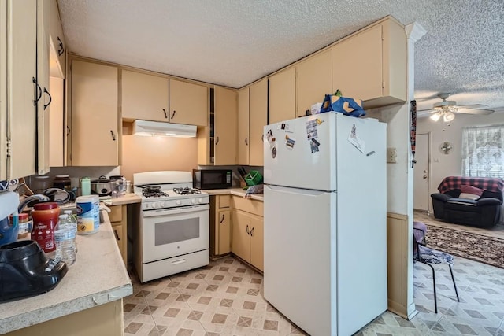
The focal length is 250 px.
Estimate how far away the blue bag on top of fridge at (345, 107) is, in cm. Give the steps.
Edges: (320, 108), (365, 113)
True size ≈ 31.1 cm
Size in pixels = √((365 - 320)² + (113 - 108)²) = 45 px
Distance from the camera = focal length × true size / size in pixels = 250 × 31.1 / 45 = 172.8 cm
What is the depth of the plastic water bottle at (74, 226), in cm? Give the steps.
Edges: (64, 210), (77, 251)
True size ≈ 20.5 cm
Size in pixels = √((77 - 64)² + (251 - 210)²) = 43 px
Distance from the camera = focal length × true size / size in pixels = 250 × 20.5 / 43 = 119.2 cm
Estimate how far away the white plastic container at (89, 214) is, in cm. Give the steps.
Edges: (87, 195), (89, 233)
True size ≈ 21.4 cm
Size in pixels = √((89 - 87)² + (233 - 195)²) = 38 px
Distance from the camera = focal length × true size / size in pixels = 250 × 21.4 / 38 = 140.8 cm
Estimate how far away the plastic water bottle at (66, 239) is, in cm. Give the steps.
Edges: (66, 213), (67, 265)
True size ≈ 21.3 cm
Size in pixels = √((67 - 66)² + (265 - 213)²) = 52 px
Distance from the camera = focal length × true size / size in pixels = 250 × 21.3 / 52 = 102.4 cm
